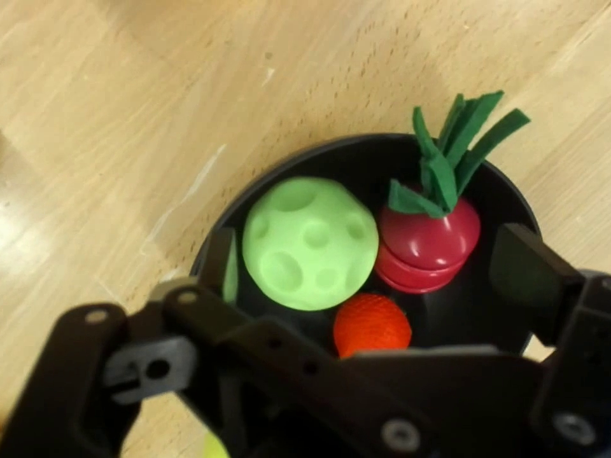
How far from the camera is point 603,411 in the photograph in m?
0.070

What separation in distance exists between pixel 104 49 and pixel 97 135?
4.1 centimetres

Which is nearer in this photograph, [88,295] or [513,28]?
[513,28]

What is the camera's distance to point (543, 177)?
0.896 ft

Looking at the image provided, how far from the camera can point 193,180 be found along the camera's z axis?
244 mm

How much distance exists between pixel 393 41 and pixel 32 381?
0.212m

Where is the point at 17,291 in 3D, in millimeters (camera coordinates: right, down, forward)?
(-158, 34, 254)

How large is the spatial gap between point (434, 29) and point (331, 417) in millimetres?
213

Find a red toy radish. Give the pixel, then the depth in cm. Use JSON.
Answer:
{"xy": [432, 238], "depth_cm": 21.2}

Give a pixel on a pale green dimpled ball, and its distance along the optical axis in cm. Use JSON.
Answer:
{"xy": [309, 244], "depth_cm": 19.9}

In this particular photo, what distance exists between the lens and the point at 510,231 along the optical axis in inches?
5.85

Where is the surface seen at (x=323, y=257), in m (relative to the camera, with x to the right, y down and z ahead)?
(0.007, 0.012, 0.200)

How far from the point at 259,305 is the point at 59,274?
0.363 feet

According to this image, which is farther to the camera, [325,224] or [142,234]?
[142,234]

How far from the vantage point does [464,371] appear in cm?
8.9

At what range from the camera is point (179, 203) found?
0.812 feet

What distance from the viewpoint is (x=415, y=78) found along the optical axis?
240mm

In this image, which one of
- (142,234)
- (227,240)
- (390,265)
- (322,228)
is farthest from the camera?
(142,234)

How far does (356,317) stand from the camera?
25.5 centimetres
